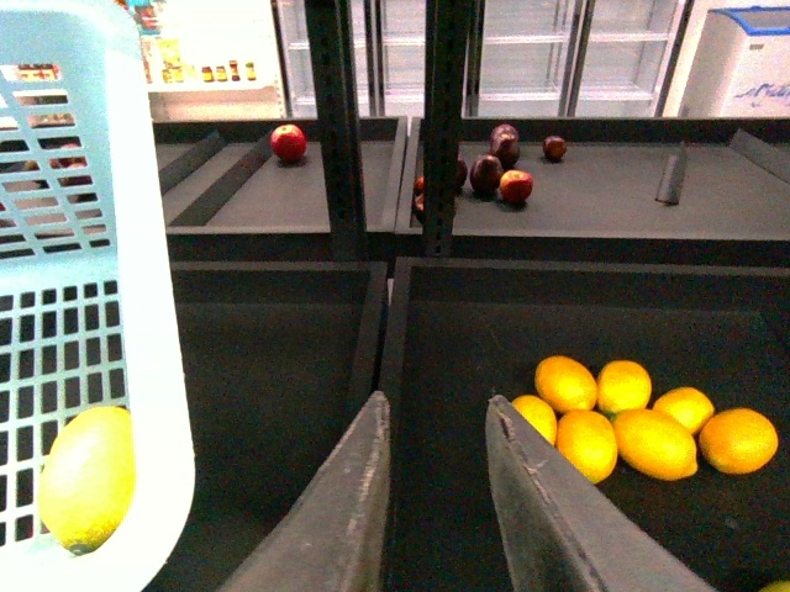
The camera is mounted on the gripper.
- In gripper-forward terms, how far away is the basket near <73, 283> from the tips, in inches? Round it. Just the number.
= 10
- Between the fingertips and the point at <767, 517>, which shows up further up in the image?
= the fingertips
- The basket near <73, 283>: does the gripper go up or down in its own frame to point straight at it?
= down
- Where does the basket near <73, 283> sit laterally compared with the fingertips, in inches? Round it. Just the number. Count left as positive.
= 10
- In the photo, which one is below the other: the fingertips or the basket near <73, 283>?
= the fingertips
